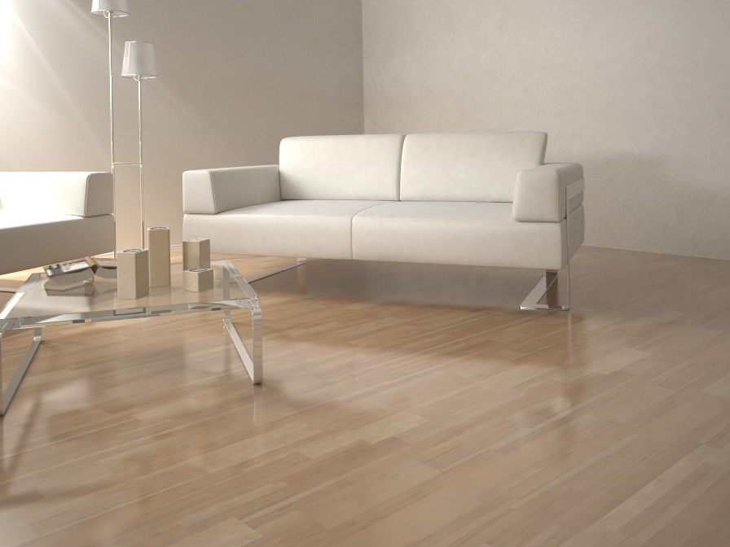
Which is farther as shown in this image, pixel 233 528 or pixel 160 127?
pixel 160 127

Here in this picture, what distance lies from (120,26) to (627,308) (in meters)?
3.56

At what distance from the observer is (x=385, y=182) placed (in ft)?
12.0

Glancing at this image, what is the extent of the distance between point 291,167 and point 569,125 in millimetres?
1943

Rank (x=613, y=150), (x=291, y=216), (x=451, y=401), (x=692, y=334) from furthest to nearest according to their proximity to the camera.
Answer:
(x=613, y=150) → (x=291, y=216) → (x=692, y=334) → (x=451, y=401)

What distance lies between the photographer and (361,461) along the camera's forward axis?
166 cm

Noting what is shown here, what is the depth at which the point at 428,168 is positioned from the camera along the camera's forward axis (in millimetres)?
3558

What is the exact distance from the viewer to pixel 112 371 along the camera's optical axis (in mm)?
2318

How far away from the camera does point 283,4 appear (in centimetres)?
533

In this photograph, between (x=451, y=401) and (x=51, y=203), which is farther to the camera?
(x=51, y=203)

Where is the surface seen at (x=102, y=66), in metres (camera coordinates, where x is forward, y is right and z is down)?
(4.48, -1.70, -1.33)

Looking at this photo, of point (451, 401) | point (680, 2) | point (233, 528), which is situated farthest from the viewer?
point (680, 2)

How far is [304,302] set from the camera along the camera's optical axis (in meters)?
3.21

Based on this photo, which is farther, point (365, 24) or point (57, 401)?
point (365, 24)

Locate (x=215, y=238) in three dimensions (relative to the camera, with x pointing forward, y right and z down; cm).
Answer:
(337, -70, -17)

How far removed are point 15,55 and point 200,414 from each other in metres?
3.19

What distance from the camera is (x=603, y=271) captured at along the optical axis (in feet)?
12.4

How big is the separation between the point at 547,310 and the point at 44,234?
215cm

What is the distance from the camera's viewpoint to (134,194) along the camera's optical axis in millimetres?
4763

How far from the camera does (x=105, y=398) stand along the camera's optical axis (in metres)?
2.08

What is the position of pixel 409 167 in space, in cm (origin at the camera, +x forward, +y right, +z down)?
(360, 23, -54)

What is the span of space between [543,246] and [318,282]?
127 cm

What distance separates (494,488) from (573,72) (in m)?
3.63
